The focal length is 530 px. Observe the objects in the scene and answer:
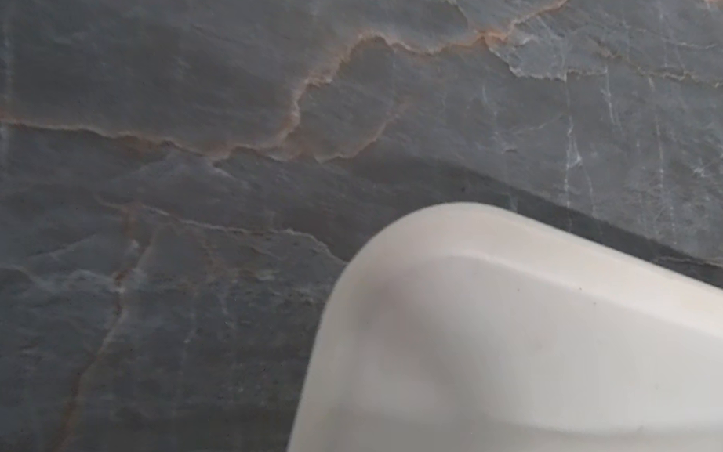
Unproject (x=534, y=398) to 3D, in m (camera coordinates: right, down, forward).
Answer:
(0.043, 0.040, 0.122)

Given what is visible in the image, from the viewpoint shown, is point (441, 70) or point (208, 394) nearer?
point (208, 394)

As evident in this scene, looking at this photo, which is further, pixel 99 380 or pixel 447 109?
pixel 447 109

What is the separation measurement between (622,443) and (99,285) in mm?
123

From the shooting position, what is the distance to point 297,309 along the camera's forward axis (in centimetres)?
11.9

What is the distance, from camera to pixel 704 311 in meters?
0.132

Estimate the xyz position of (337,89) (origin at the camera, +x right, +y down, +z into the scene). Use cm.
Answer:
(-0.4, -3.0, 13.5)

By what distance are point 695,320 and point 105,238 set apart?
14.6cm

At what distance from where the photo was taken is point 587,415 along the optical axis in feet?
0.404

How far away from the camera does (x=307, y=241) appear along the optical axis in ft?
0.407

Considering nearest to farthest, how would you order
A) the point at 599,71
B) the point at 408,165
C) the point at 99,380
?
the point at 99,380, the point at 408,165, the point at 599,71

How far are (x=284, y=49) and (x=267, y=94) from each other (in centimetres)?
1.2

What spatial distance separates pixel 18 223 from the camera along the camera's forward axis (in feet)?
0.377

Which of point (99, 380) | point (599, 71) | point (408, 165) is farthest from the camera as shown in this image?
point (599, 71)

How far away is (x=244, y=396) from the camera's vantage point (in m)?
0.113

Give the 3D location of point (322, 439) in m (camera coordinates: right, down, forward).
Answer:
(-0.007, 0.040, 0.107)

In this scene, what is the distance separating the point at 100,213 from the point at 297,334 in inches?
1.67

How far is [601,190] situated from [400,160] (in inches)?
2.40

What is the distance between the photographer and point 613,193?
0.146 meters

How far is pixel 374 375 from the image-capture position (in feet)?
0.378

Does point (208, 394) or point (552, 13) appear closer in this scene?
point (208, 394)

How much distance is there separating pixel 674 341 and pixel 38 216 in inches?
5.93

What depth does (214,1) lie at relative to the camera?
0.441ft
